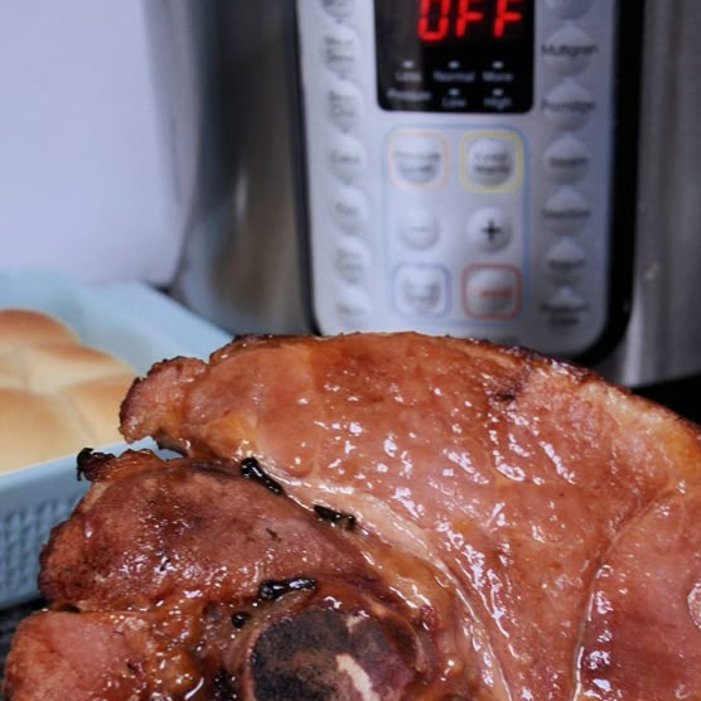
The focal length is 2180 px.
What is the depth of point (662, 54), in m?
0.702
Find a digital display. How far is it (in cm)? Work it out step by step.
Location: (454, 43)
Edge pixels: (377, 39), (533, 48)
Size in pixels = sqrt((533 - 377)^2 + (48 - 39)^2) = 156 px
Real size: about 5.0 cm
Depth = focal length * real size / size in pixels = 2180 * 5.0 / 156 = 69.9 cm
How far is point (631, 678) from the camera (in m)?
0.546
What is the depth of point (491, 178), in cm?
71.6
